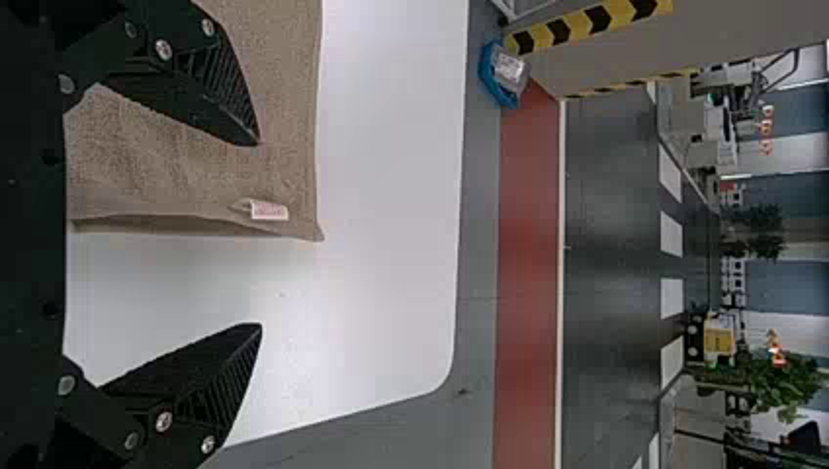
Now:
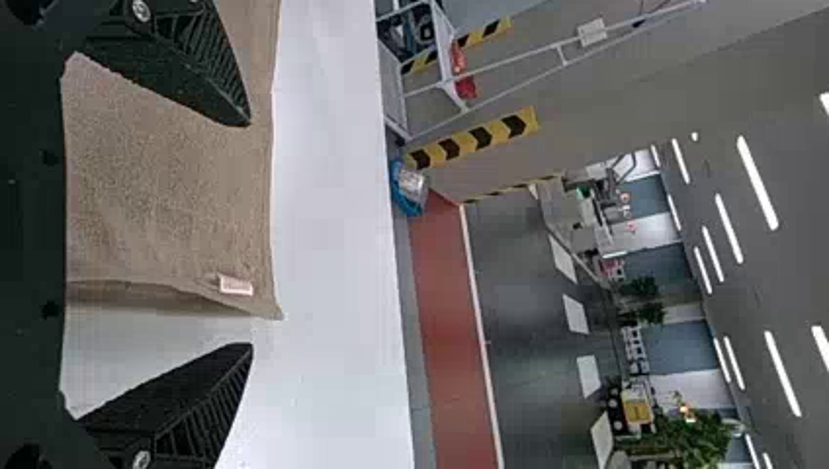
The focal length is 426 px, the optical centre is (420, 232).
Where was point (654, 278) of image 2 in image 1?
[778, 208]
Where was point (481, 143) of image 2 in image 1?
[597, 26]
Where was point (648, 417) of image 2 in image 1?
[729, 349]
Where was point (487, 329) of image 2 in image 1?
[569, 234]
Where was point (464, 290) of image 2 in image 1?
[550, 192]
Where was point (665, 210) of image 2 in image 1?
[819, 129]
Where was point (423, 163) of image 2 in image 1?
[526, 47]
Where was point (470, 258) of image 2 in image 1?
[563, 160]
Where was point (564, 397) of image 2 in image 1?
[638, 314]
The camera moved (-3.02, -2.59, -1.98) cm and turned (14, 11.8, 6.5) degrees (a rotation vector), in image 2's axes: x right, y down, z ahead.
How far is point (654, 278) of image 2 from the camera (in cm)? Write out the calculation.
In image 1: (778, 208)
Lens distortion: small
Corrected for the turn = (778, 208) rotated by (-14, -11.8, -6.5) degrees = (651, 278)
Parallax in x = 651 − 654 = -3 px, too small to triangulate
Estimated depth ≈ 1305.9 cm
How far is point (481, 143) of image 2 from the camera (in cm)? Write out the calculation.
In image 1: (597, 26)
Lens distortion: small
Corrected for the turn = (597, 26) rotated by (-14, -11.8, -6.5) degrees = (476, 139)
Parallax in x = 476 − 481 = -5 px, too small to triangulate
Estimated depth ≈ 235.6 cm
